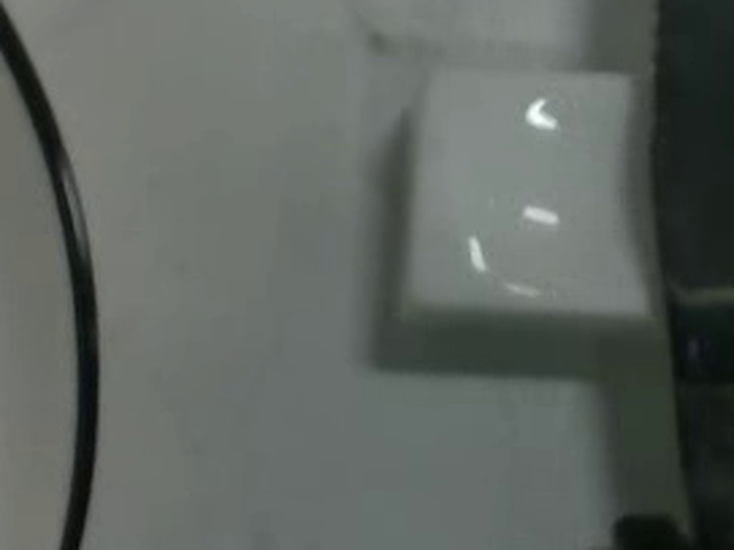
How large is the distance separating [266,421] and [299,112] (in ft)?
0.133

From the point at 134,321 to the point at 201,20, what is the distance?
0.040m

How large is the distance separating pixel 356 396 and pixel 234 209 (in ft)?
0.095

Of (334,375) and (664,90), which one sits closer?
(664,90)

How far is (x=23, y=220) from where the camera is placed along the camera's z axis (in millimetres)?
208

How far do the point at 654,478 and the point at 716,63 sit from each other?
0.179ft

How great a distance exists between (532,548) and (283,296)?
4.5 cm

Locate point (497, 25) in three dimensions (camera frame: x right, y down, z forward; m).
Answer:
(0.017, -0.033, 0.215)

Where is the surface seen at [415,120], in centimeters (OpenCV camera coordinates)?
(0.6, -1.9, 19.8)

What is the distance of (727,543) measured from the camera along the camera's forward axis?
174 mm

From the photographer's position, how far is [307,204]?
8.36 inches

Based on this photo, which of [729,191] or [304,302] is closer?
[729,191]

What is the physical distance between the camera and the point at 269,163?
0.213 metres

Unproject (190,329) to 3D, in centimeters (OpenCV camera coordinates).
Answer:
(-2.2, 0.7, 21.0)

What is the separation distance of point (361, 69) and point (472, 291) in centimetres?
3.8

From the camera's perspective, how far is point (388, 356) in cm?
20.9

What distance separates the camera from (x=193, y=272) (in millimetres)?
212

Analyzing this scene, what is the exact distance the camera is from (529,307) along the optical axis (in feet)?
0.634

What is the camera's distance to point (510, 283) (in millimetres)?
193

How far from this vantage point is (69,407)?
205mm

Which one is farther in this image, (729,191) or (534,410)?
(534,410)
